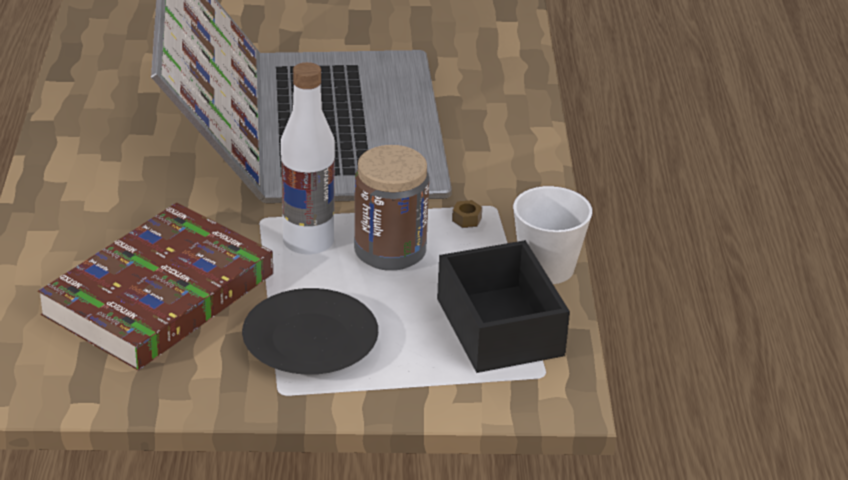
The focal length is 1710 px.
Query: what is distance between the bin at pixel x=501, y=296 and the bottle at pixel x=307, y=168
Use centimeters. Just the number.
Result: 26
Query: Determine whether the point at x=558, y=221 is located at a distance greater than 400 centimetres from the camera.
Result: no
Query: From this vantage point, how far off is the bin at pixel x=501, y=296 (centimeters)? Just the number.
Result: 192
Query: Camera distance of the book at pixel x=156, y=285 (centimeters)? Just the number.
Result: 187
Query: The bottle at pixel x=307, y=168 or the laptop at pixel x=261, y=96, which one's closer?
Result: bottle
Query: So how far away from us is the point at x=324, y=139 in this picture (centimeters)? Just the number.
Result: 190
